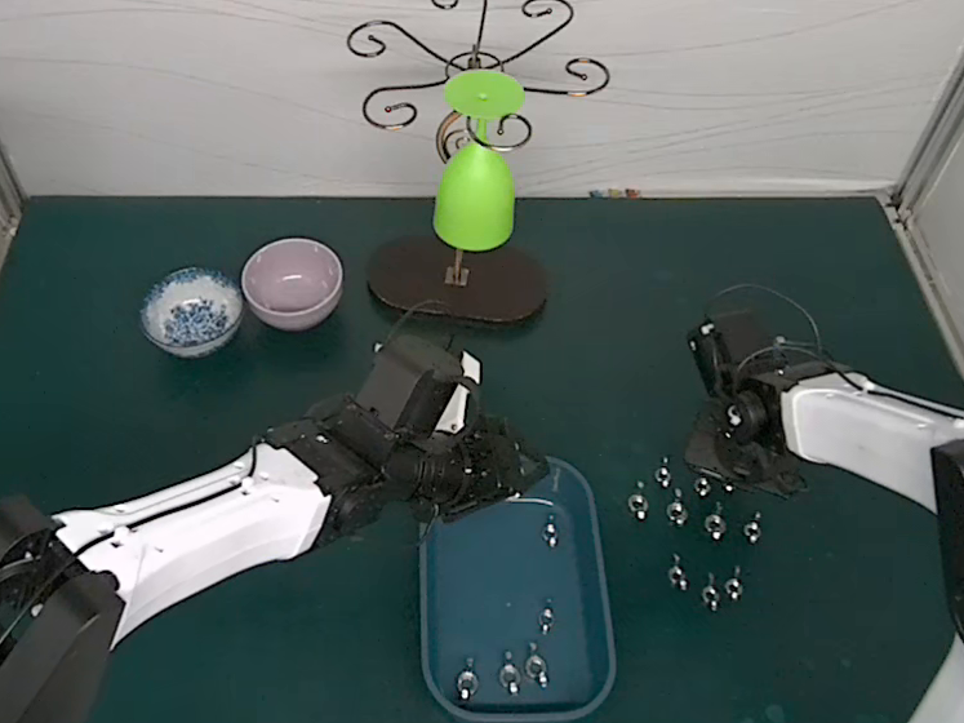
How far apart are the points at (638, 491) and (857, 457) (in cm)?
34.1
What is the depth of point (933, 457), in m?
0.530
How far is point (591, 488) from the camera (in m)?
0.902
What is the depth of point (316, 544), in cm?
62.9
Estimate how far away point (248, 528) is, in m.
0.561
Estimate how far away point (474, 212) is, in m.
0.943
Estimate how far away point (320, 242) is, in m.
1.112
